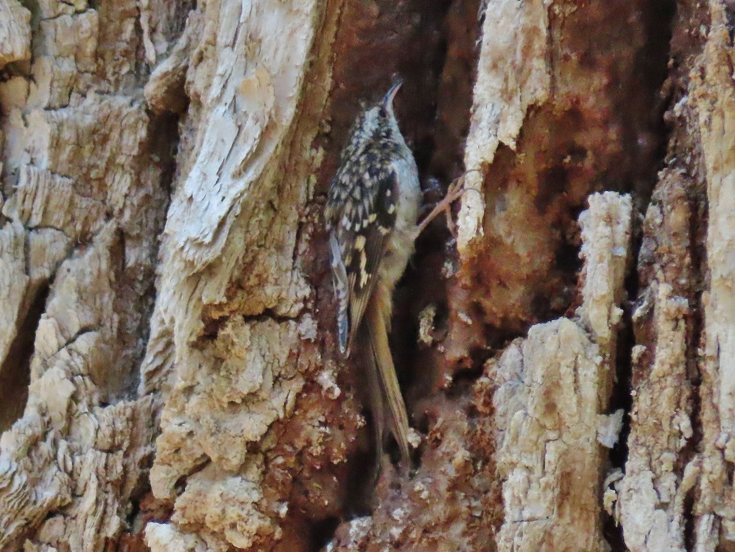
End to end, the bird @ (375, 249) spans about 12.2 cm.
The real width of the bird @ (375, 249) is roughly 2.8 cm.
